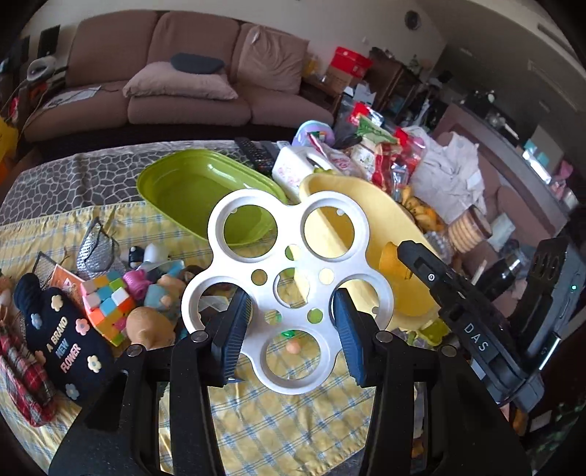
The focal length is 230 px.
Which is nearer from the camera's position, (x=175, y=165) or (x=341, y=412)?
(x=341, y=412)

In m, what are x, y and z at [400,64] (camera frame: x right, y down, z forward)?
(1.122, -1.764, 1.621)

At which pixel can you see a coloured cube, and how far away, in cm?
(106, 303), 16.6 cm

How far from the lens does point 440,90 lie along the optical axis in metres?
2.128

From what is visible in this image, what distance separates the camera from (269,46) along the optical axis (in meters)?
1.157

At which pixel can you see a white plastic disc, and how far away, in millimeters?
[287, 289], 359 millimeters

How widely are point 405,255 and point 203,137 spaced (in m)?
1.082

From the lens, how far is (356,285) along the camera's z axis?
0.237 meters

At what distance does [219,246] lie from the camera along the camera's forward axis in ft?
0.360

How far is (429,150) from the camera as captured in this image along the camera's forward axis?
1.179 metres

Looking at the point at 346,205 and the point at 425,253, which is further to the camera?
the point at 425,253

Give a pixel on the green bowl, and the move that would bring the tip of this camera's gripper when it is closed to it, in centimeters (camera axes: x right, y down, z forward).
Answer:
[190, 186], offset (-21.0, -13.9, 30.6)

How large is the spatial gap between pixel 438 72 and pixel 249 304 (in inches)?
155.65

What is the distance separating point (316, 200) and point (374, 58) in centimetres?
273.3

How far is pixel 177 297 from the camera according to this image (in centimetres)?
21.2

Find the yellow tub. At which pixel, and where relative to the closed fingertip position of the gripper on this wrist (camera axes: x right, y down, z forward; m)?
(381, 214), offset (0.171, -0.077, 0.273)

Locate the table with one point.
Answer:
(278,431)

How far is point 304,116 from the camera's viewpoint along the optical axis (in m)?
1.258

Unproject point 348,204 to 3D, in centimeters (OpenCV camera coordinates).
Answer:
(3.1, -1.7, 11.9)

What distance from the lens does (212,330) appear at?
0.083 metres

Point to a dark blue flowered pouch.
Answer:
(62, 344)

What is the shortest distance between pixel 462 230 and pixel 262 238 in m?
0.475

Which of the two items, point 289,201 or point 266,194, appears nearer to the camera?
point 266,194
